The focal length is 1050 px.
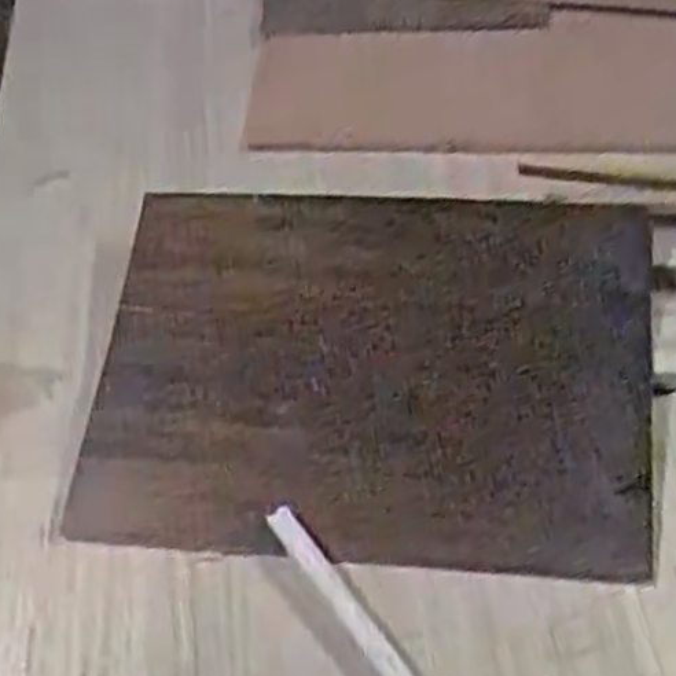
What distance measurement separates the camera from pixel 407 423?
2.166 ft

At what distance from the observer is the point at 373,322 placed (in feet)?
2.285

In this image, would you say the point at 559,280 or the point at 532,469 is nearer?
the point at 532,469

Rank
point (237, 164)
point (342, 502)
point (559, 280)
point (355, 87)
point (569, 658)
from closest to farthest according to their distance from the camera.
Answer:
point (569, 658) → point (342, 502) → point (559, 280) → point (237, 164) → point (355, 87)

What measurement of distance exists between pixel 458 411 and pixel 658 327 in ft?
0.465

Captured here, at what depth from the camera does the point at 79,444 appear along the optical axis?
68.1 centimetres

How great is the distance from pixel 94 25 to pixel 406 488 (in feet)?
2.220

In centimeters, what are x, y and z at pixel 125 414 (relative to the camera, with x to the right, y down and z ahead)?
(-13.8, 5.0, 68.9)

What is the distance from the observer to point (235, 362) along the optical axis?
693mm

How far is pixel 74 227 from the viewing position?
89.1 centimetres

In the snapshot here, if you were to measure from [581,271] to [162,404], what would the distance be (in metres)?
0.291

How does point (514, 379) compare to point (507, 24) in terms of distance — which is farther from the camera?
point (507, 24)

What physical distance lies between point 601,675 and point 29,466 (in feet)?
1.224

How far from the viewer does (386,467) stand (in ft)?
2.117

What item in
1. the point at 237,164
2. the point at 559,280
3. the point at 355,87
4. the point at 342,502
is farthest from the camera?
the point at 355,87

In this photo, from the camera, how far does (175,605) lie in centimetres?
61.2

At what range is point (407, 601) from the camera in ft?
1.970

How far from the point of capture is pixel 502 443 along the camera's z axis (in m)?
0.645

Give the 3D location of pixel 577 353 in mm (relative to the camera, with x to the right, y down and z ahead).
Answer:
(155, 10, 673)

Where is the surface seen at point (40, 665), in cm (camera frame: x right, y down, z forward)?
(-16.9, 18.7, 59.6)

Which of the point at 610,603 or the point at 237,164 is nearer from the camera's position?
the point at 610,603

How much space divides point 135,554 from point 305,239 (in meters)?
0.245

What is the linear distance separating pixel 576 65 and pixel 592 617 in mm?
556
